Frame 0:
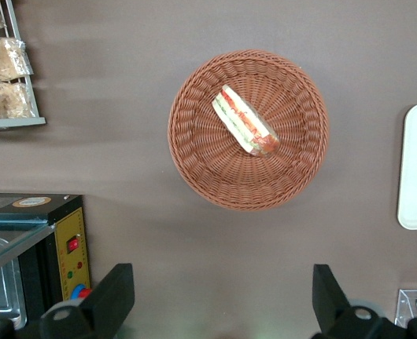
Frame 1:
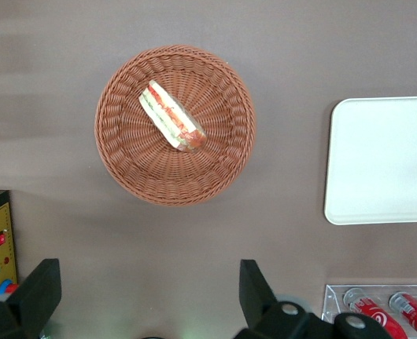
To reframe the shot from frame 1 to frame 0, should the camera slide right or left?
left

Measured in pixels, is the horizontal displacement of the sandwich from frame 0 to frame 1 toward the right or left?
left

